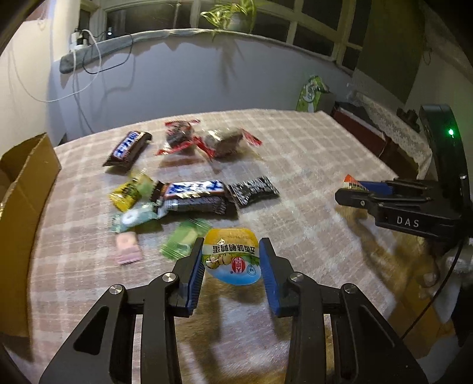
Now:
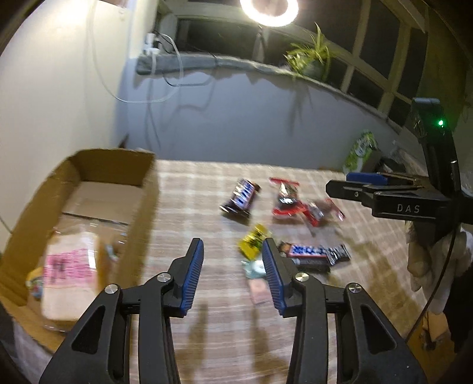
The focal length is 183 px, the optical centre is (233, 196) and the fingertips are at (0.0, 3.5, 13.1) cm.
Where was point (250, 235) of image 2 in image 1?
[125, 184]
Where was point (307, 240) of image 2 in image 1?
[205, 178]
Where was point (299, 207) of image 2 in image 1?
[190, 141]
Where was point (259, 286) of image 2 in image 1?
[125, 241]
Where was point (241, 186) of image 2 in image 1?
[126, 137]
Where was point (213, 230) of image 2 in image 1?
[94, 189]
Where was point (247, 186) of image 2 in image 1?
[132, 136]
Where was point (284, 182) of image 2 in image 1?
[178, 122]
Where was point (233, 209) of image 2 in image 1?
[114, 162]
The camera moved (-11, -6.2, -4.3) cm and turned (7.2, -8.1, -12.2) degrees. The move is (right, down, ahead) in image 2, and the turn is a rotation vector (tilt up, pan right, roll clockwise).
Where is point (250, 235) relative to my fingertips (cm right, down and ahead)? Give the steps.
In image 1: (125, 184)
Lens distortion: too large to triangulate
Depth by eye ≈ 23.0 cm
Right of the camera = (x - centre x) · depth / focal length = (250 - 233) · 23.0 / 183 = 2.1 cm
Down from the camera = (y - centre y) · depth / focal length = (235 - 196) · 23.0 / 183 = 4.9 cm
From the fingertips = (right, down, depth) - fingertips = (2.1, 4.9, 23.0) - (0.0, 3.5, 13.1) = (2.1, 1.4, 9.9) cm
Is that point where the fingertips would close? no
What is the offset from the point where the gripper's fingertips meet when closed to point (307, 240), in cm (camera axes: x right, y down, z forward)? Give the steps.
In image 1: (205, 178)
Lens distortion: too large to triangulate
Depth by eye ≈ 24.8 cm
Right of the camera ≈ 10.8 cm
Down from the camera ≈ 6.5 cm
From the fingertips = (right, down, depth) - fingertips = (10.8, 6.5, 24.8) - (0.0, 3.5, 13.1) = (10.8, 3.0, 11.7) cm
Is that point where the fingertips would close? no
